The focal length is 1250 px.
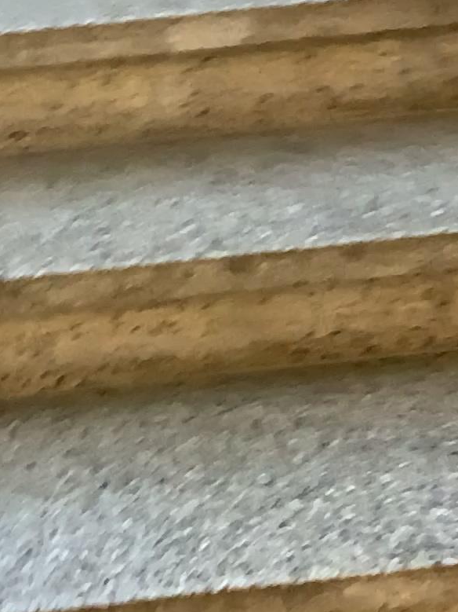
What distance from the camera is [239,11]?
4.90 feet

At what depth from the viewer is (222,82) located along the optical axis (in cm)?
154

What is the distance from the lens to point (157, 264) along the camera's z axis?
1.27 m

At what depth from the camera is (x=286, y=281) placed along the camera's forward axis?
4.38 feet

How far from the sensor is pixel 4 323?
1310mm

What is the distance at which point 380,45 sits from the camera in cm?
156

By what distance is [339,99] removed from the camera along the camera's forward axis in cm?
157

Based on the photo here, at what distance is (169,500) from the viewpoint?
3.90 feet

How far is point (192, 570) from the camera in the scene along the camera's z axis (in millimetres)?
1106
